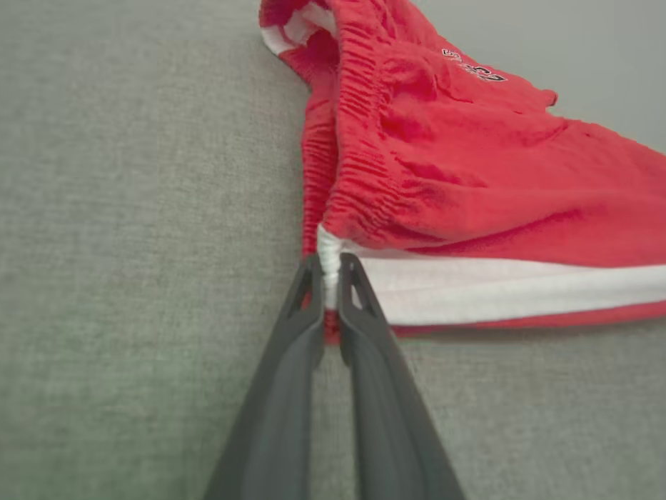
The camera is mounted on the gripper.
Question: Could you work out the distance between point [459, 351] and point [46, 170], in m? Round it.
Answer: About 0.15 m apart.

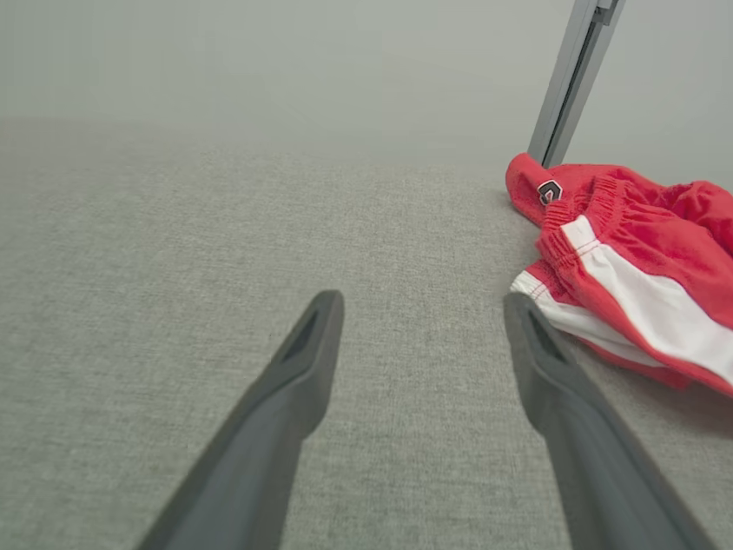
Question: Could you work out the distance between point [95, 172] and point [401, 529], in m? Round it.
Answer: About 0.31 m apart.

